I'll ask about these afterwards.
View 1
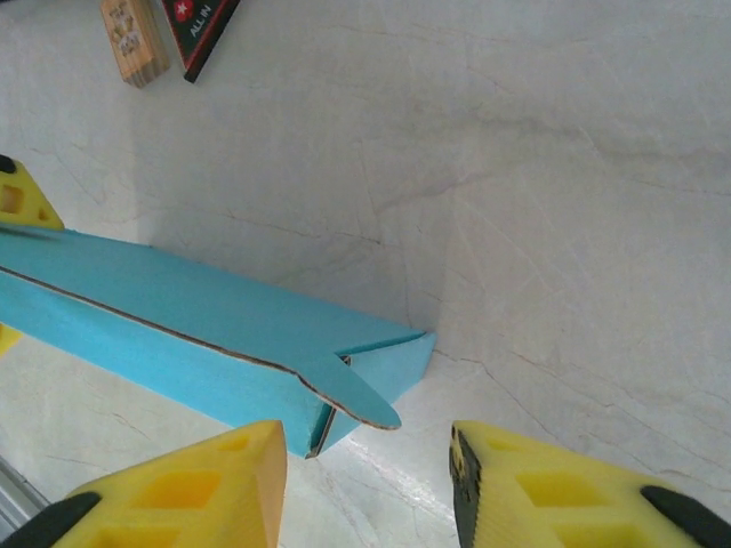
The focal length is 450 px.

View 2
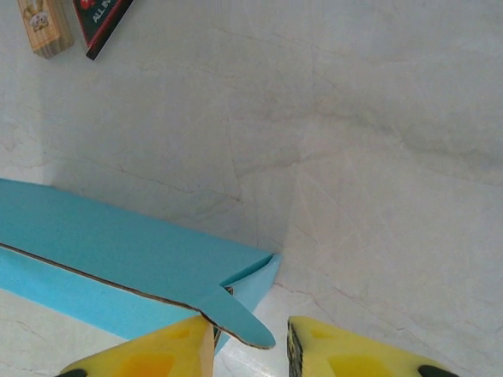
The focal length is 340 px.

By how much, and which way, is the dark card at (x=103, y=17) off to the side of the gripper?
left 4 inches

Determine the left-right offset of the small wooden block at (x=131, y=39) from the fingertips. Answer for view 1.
left 6 inches

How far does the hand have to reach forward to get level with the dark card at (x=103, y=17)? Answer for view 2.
approximately 9 inches

